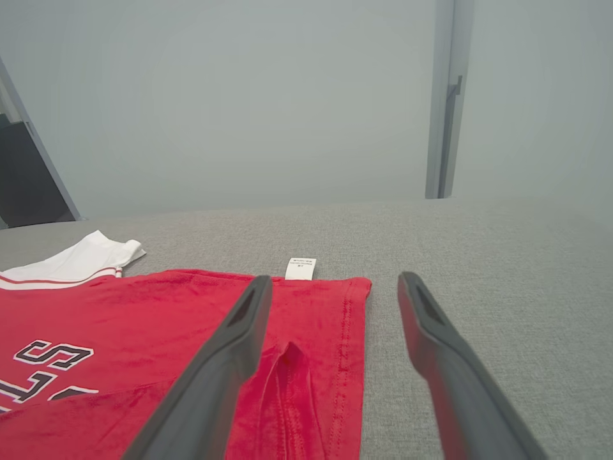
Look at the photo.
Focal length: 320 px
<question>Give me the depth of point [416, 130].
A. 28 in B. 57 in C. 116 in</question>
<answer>A.</answer>
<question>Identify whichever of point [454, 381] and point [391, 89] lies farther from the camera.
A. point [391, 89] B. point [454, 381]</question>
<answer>A.</answer>
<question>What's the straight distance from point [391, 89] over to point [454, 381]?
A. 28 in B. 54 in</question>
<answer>A.</answer>
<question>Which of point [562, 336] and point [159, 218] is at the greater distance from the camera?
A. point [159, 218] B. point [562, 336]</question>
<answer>A.</answer>
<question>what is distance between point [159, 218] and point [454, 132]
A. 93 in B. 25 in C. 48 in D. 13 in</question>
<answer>B.</answer>
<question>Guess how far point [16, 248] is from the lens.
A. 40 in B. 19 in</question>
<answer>B.</answer>
